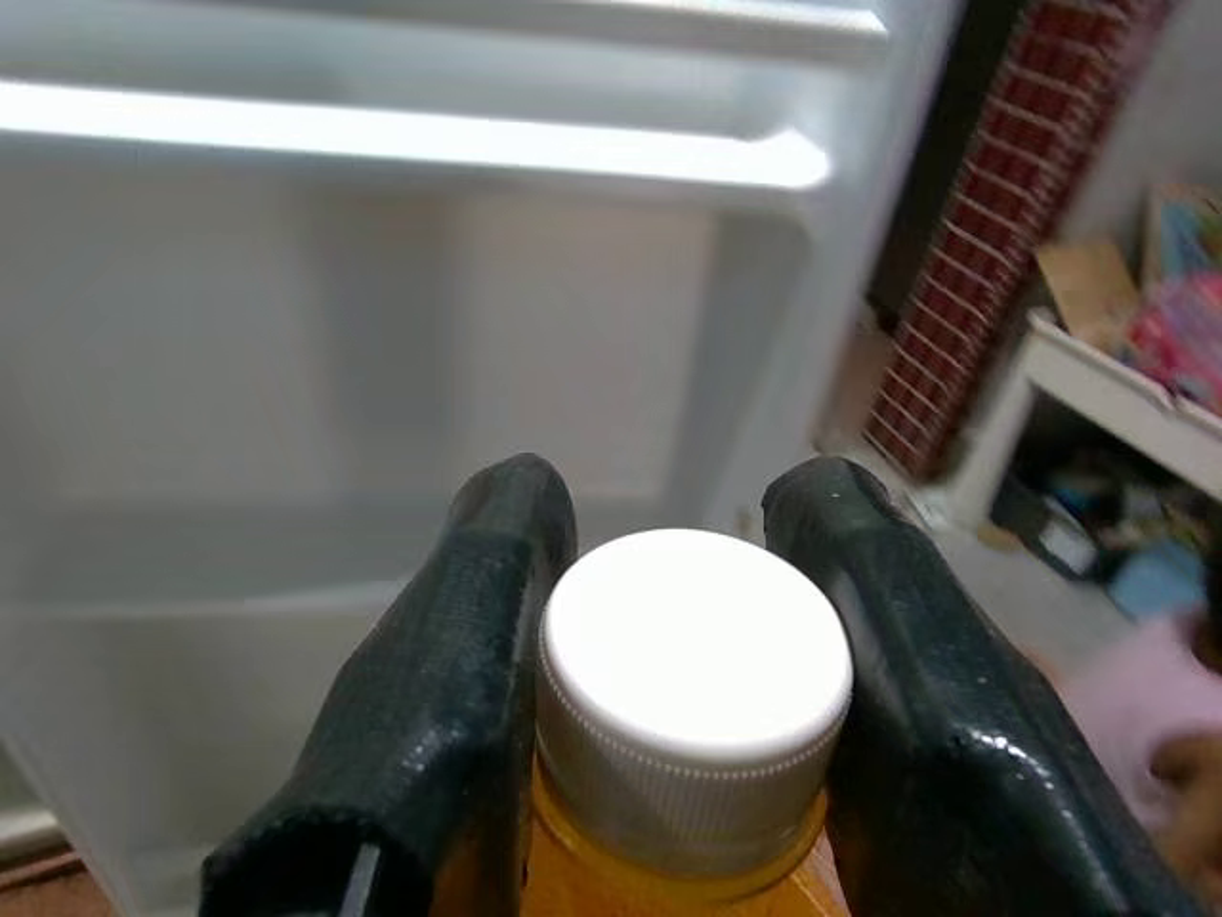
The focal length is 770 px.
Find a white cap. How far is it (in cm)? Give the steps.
Position in the image: (697, 667)
Endpoints: (631, 858), (735, 539)
Size in the image = sqrt((735 - 631)**2 + (858 - 539)**2) = 336 px
Real size ~ 3.1 cm
Distance = focal length * real size / size in the image = 770 * 3.1 / 336 = 7.1 cm
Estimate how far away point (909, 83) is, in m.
0.244
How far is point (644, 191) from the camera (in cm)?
26.0
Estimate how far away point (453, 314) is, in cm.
34.3
